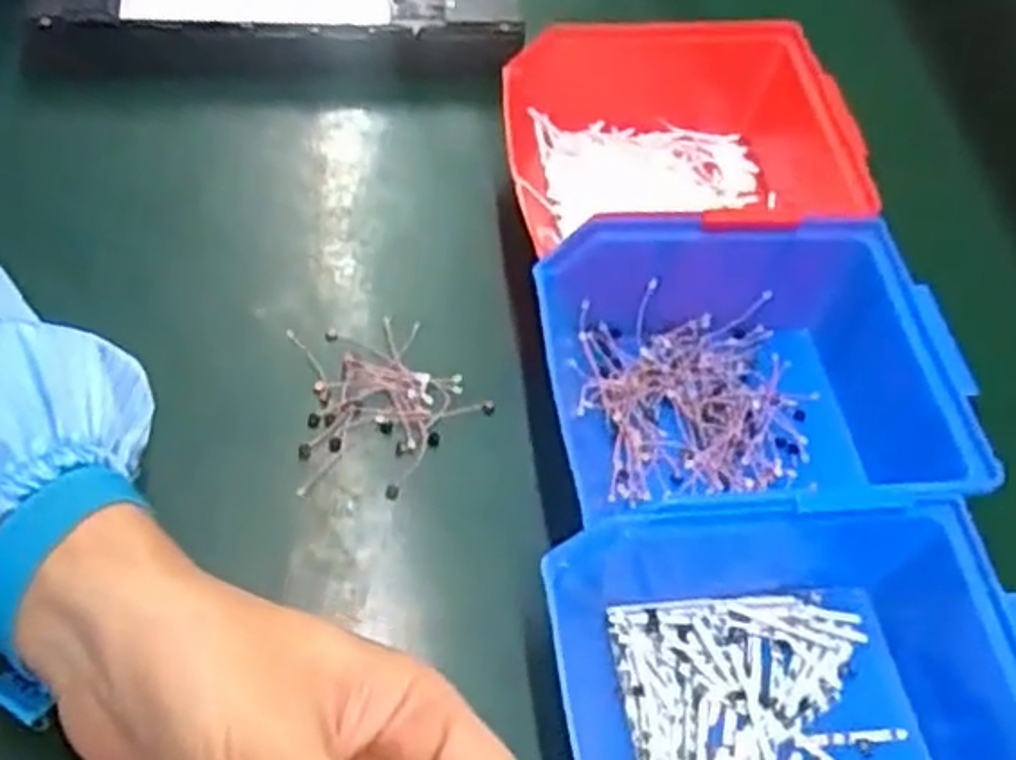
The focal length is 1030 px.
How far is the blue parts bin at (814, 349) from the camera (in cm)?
38.8
